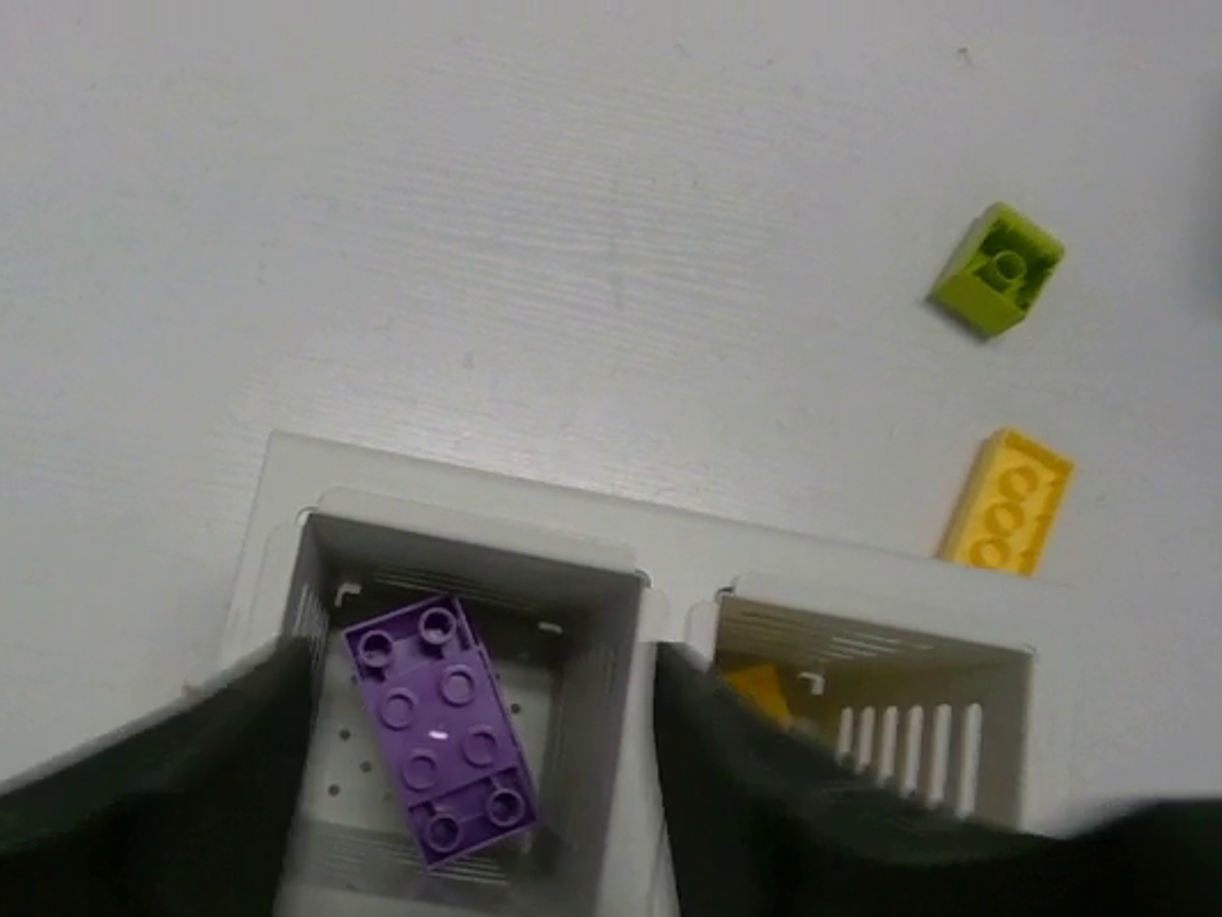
1. Of the purple lego at <425, 675> and the yellow lego at <1016, 487>, how many sit further right in the photo than the yellow lego at <1016, 487>: none or one?
None
2. If the gripper were directly over the yellow lego at <1016, 487> but should be over the purple lego at <425, 675>, which way should it shift to correct the error, right or left?
Left
3. If a depth image from this camera shows near things brighter, would the yellow lego at <1016, 487> appear brighter than the purple lego at <425, 675>?
No
